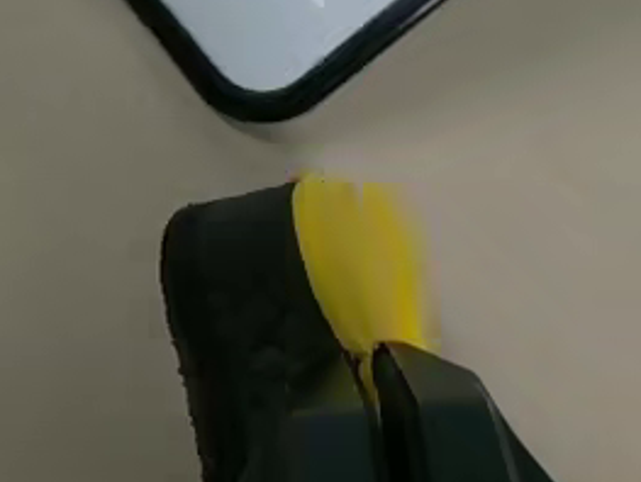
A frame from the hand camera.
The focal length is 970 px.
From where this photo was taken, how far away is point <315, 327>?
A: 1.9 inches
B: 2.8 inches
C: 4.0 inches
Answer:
C
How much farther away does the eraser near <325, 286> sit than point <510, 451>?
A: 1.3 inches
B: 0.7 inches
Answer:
A
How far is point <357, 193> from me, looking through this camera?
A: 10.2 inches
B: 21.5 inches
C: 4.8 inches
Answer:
C
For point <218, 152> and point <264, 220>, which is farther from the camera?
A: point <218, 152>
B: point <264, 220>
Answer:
A
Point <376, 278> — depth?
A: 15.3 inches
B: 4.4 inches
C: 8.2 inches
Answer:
B
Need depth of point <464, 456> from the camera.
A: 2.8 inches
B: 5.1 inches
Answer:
A
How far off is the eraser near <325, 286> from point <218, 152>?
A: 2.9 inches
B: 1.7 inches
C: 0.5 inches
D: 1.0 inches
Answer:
B
